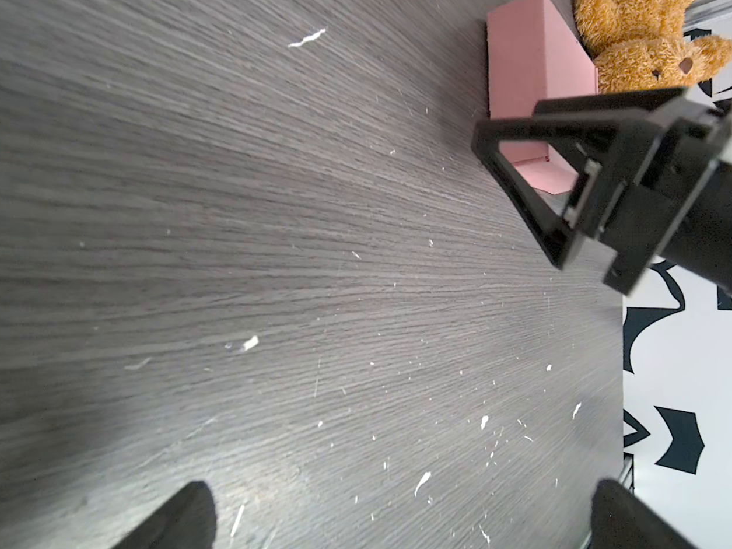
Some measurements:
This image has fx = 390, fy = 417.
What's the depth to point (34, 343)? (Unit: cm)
10.3 centimeters
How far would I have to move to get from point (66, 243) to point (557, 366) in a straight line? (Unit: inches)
15.9 inches
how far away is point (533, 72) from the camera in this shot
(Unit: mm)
258 millimeters
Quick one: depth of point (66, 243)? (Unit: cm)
10.8 centimeters
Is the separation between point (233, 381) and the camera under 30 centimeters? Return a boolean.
true
